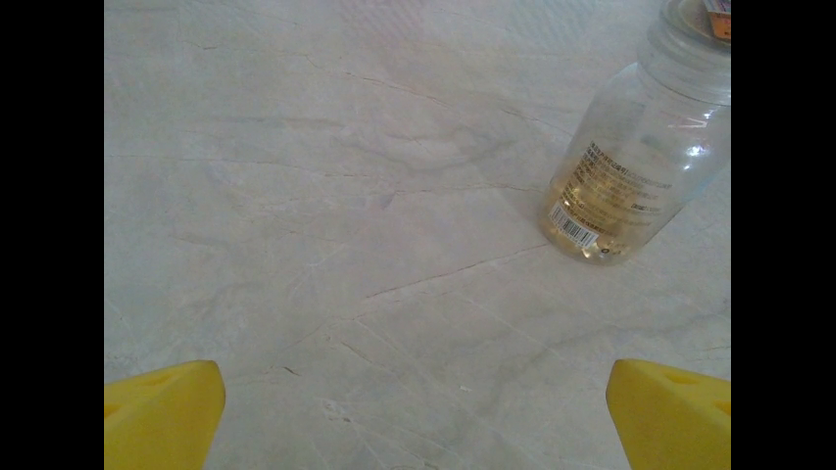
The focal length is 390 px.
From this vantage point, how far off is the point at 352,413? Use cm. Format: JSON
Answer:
{"estimate_cm": 13.3}
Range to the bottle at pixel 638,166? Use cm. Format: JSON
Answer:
{"estimate_cm": 13.0}
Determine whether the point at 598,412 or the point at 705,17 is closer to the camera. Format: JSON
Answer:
{"estimate": "point at 705,17"}
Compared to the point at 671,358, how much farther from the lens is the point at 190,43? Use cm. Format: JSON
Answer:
{"estimate_cm": 10.6}
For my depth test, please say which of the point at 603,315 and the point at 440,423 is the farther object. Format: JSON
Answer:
{"estimate": "point at 603,315"}
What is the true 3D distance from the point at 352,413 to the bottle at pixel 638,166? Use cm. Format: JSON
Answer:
{"estimate_cm": 13.0}
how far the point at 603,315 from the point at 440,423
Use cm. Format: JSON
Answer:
{"estimate_cm": 8.2}
